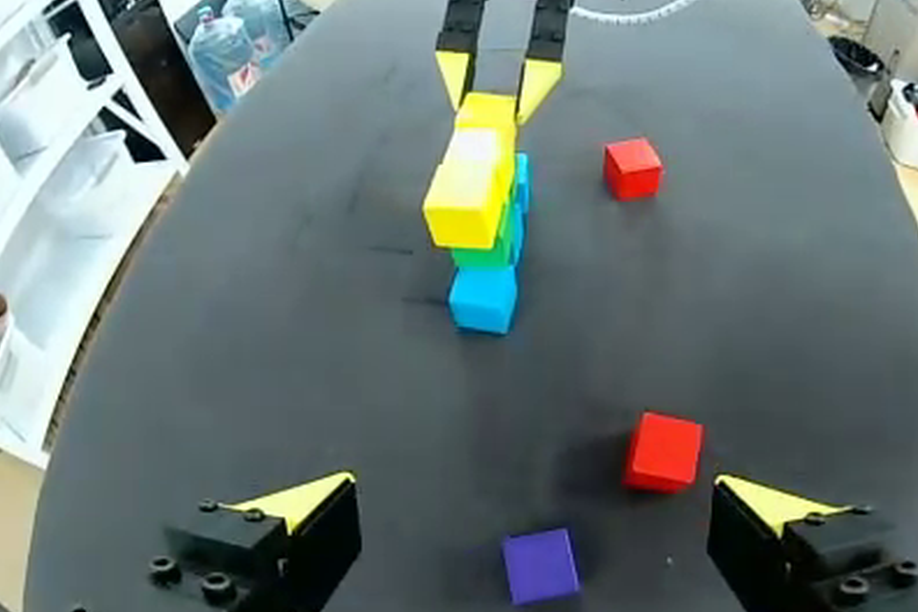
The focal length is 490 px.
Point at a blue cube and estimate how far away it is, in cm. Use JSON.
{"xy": [481, 300], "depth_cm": 26.3}
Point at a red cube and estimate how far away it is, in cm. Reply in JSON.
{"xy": [666, 443], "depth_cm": 21.8}
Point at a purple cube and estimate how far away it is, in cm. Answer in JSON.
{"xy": [538, 559], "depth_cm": 19.2}
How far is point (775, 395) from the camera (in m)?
0.257
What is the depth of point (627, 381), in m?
0.267
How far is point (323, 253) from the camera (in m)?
0.323
